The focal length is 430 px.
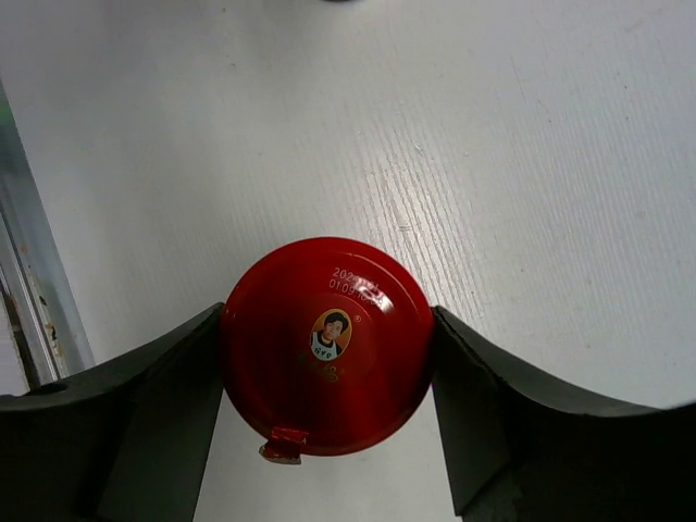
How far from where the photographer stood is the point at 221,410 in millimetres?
255

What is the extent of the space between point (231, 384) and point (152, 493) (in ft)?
0.13

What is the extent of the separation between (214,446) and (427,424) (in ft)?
0.43

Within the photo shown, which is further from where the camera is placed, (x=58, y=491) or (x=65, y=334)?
(x=65, y=334)

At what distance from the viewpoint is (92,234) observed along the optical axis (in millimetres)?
252

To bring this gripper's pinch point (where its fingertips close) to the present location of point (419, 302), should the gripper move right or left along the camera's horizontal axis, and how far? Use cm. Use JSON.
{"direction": "right", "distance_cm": 2.8}

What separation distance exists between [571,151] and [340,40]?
159 millimetres

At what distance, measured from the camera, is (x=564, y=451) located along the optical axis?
56 mm

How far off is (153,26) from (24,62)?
0.08 m

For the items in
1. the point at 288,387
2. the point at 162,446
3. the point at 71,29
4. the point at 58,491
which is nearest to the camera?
the point at 58,491

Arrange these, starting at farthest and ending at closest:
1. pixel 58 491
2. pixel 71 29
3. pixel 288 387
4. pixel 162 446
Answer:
1. pixel 71 29
2. pixel 288 387
3. pixel 162 446
4. pixel 58 491

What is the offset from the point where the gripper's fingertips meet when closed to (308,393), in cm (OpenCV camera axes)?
(-0.5, 1.9, -2.7)

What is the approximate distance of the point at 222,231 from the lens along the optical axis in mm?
255

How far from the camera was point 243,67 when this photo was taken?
25.5cm

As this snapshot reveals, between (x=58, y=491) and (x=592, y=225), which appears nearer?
(x=58, y=491)

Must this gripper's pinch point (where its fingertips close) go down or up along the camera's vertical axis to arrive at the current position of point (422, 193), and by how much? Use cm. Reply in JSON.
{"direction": "up", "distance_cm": 6.2}

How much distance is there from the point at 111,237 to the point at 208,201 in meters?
0.06

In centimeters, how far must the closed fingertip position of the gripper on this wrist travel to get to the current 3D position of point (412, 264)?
12.2

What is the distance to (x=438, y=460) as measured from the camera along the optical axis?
0.859 ft

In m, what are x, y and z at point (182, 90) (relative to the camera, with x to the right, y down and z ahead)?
(-0.100, -0.106, 0.254)

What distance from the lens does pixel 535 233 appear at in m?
0.27

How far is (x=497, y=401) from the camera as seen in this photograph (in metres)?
0.08

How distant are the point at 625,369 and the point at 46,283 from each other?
1.188ft

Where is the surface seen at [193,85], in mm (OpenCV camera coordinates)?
(-93, -109, 254)

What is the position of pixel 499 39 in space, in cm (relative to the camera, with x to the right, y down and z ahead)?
(9.4, -14.2, 26.3)

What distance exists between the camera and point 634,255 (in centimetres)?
26.8
